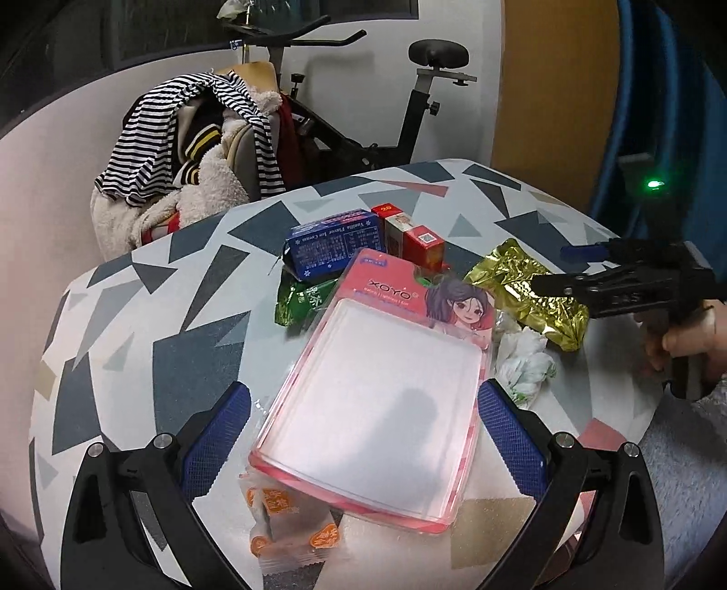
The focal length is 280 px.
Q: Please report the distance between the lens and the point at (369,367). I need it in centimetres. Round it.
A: 14 cm, roughly.
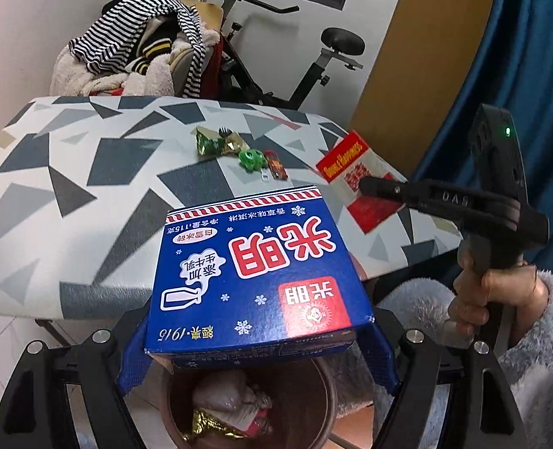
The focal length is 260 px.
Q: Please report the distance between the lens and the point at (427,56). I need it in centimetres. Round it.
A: 58 cm, roughly.
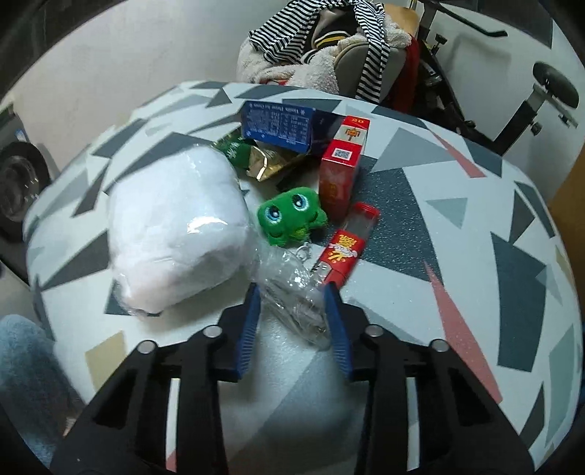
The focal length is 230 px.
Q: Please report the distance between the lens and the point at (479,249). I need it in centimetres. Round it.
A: 16 cm, roughly.
